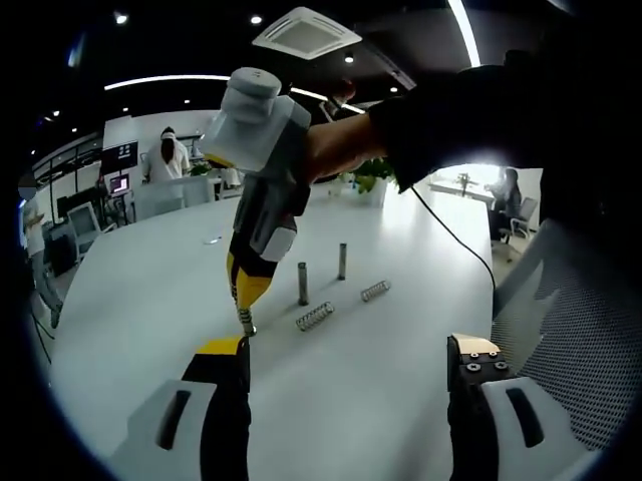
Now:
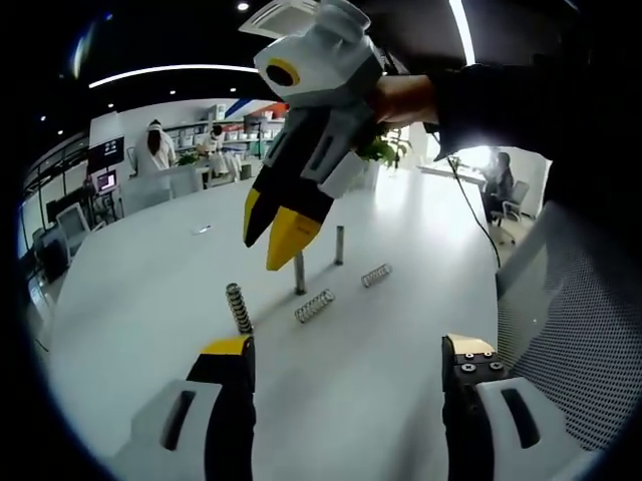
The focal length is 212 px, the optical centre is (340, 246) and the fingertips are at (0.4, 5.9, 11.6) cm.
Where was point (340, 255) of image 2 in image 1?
[343, 270]
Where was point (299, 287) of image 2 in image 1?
[302, 298]
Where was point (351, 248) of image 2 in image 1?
[353, 264]
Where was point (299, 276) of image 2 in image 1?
[302, 288]
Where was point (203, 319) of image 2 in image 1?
[208, 324]
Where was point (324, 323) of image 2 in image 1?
[325, 332]
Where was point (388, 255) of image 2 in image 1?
[388, 272]
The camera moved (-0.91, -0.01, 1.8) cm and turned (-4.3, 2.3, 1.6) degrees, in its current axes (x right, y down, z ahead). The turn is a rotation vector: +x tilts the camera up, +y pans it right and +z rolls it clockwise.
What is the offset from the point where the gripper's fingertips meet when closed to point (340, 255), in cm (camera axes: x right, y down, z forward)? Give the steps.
Match in image 1: (343, 270)
Lens distortion: small
With the camera's turn undone = (343, 270) rotated by (4.3, -2.3, -1.6) degrees = (335, 254)
Shift in x = 335 − 340 = -5 px, too small to triangulate
Estimated depth ≈ 31.1 cm
Right of the camera = (x − centre x) × depth / focal length = (340 − 340) × 31.1 / 212 = 0.0 cm
Down from the camera = (y − centre y) × depth / focal length = (255 − 246) × 31.1 / 212 = 1.3 cm
Offset = (right, down, depth) − fingertips = (0.0, 1.3, 31.1) − (0.4, 5.9, 11.6) = (-0.4, -4.6, 19.5) cm
If I closed now, would that point be between the fingertips? no
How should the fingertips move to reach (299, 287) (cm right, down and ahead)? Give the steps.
Match in image 1: (302, 298)
Lens distortion: small
With the camera's turn undone = (302, 298) rotated by (4.3, -2.3, -1.6) degrees = (295, 283)
Shift in x = 295 − 299 = -4 px, too small to triangulate
Estimated depth ≈ 24.6 cm
Right of the camera ≈ -4.9 cm
Down from the camera ≈ 4.9 cm
Offset = (right, down, depth) − fingertips = (-4.9, 4.9, 24.6) − (0.4, 5.9, 11.6) = (-5.3, -1.0, 13.0) cm
If I closed now, would that point be between the fingertips? no
